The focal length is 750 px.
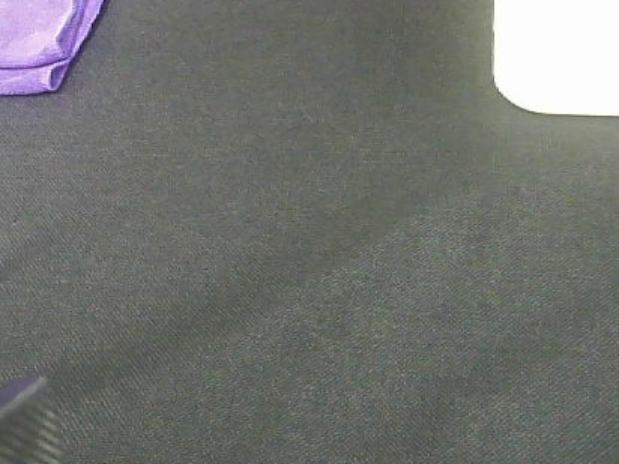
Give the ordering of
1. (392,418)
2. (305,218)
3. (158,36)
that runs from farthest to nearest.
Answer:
1. (158,36)
2. (305,218)
3. (392,418)

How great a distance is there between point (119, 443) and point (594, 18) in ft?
1.14

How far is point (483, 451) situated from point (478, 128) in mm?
179

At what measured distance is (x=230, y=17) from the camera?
1.580ft

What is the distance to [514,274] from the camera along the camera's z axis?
36.2 cm

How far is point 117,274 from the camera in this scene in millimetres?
384

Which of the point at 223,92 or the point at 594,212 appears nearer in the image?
the point at 594,212

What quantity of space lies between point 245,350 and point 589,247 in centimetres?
17.5

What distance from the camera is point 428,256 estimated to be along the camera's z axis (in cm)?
37.2

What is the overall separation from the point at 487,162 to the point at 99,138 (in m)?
0.22

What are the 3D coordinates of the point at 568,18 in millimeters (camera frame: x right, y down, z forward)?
(153, -126, 441)

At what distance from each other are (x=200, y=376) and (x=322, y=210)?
10.6cm

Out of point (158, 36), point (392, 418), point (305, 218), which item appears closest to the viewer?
point (392, 418)

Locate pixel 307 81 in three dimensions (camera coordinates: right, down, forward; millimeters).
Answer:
(-1, -89, 444)

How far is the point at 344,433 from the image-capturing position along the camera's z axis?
32.8 cm

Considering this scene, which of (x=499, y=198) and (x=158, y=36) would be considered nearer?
(x=499, y=198)

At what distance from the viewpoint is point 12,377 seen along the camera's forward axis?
356 mm

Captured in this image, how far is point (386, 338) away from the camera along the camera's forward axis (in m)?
0.35

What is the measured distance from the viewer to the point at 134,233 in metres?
0.40

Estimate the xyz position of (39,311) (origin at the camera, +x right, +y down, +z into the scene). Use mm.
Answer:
(-132, 39, 376)

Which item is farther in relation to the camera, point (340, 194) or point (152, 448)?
point (340, 194)

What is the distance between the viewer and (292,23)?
1.554 feet

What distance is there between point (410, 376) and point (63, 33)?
30.4cm
